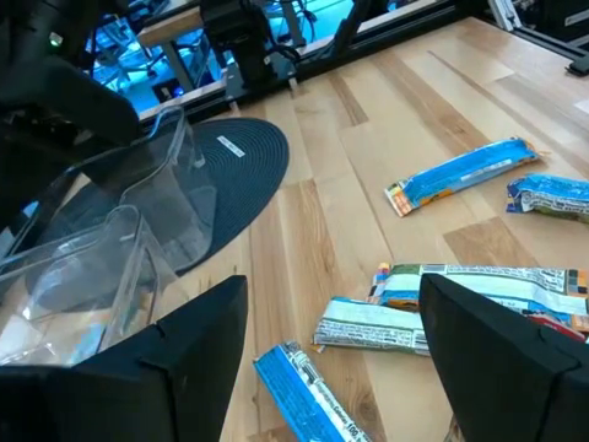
The point at (465, 221) lies at roughly 32.0 cm from the camera.
Comparing the point at (5, 388) and the point at (366, 33), the more distant object is the point at (366, 33).
Of the point at (417, 144) and the point at (374, 292), nearest the camera position is the point at (374, 292).
Of the point at (68, 228) and the point at (573, 296), the shallower in depth is the point at (573, 296).
The 3D distance between the point at (5, 388) and the point at (573, 296) comes to 28.1 cm.
From the point at (417, 144) to the point at (374, 292) it is 20.2 cm.
